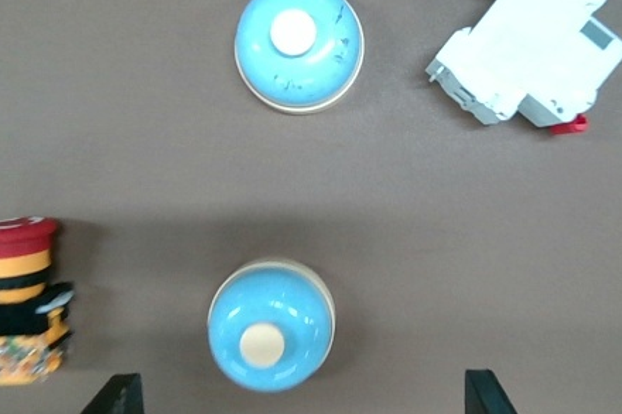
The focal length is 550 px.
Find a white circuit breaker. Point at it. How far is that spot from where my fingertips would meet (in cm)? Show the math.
Where the fingertips would meet: at (303, 382), depth ≈ 16.4 cm
White circuit breaker: at (536, 60), depth ≈ 24.3 cm
Ahead = object depth - fingertip depth = 24.3 - 16.4 = 7.9 cm
Right of the fingertips ≈ 9.9 cm
Down from the fingertips ≈ -11.5 cm
Distance = sqrt(ahead^2 + right^2 + down^2) = sqrt(7.9^2 + 9.9^2 + (-11.5)^2) = 17.1 cm
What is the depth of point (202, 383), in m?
0.28
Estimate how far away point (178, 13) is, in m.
0.28
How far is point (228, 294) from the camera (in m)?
0.26
